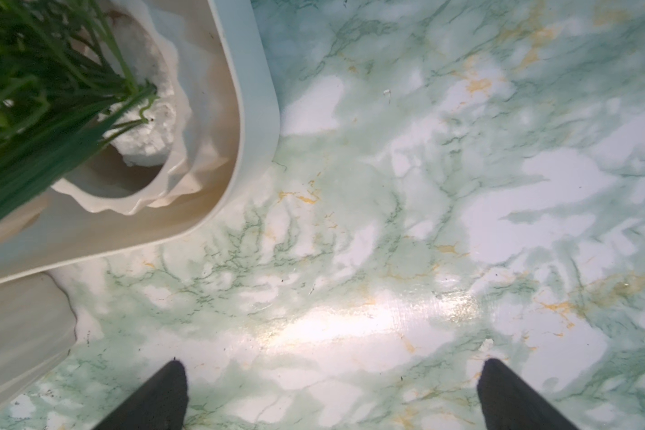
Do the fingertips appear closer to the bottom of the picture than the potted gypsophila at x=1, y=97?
Yes.
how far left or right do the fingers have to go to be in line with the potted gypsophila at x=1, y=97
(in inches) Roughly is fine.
It's 3 in to the left.
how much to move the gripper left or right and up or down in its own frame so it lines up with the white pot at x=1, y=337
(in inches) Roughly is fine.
Go 9 in to the left and 3 in down.
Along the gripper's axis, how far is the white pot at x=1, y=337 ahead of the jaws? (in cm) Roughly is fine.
About 8 cm.
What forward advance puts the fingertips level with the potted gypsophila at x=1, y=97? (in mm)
About 12 mm.
